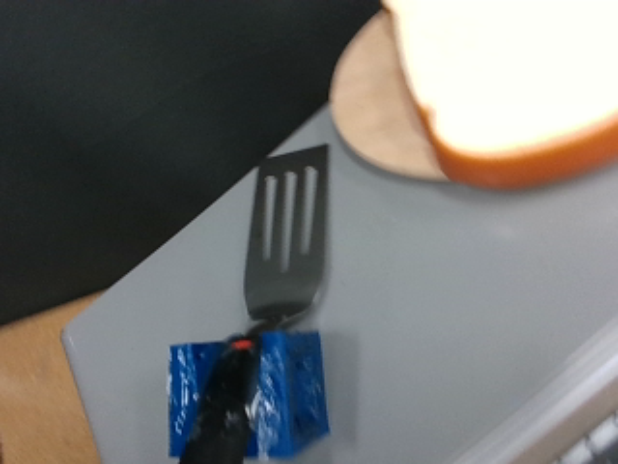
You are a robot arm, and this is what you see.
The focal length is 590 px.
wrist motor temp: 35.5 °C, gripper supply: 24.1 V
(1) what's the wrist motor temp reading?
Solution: 35.5 °C
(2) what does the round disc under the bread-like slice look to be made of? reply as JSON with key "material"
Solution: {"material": "wood"}
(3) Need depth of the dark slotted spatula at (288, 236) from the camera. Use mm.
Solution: Maybe 286 mm.
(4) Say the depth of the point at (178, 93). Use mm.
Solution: That's 463 mm.
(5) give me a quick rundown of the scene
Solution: A dark slotted spatula lies over a grey surface, with its handle resting on a shiny blue block-like holder. At the upper right, a thick bread-like slice with a brown edge sits partly on a round tan disc. The upper left is mostly black, with a bit of wood-toned surface at the lower left.
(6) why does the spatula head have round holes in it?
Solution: The openings in the spatula head are long slots, not round holes.
